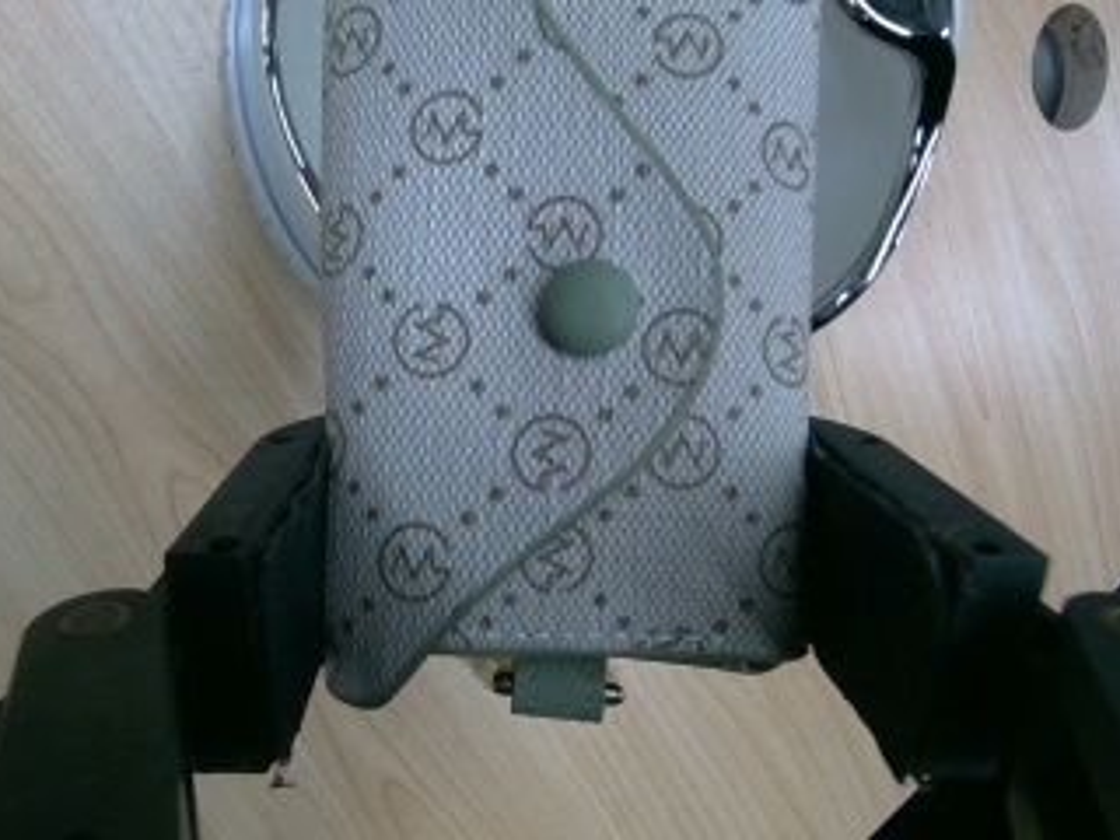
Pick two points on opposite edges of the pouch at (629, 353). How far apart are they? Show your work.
Physical size: about 5.3 cm
Opposite edges: (327, 353), (806, 353)
Size in the image = 806 - 327 = 479 px
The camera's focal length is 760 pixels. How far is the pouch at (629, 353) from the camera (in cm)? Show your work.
Depth = focal length * physical size / size in the image = 760 * 5.3 / 479 = 8.4 cm
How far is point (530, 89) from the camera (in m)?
0.081
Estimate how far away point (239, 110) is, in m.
0.183
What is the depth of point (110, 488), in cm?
19.4
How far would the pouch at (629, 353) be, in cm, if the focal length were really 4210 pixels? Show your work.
Depth = focal length * physical size / size in the image = 4210 * 5.3 / 479 = 46.6 cm
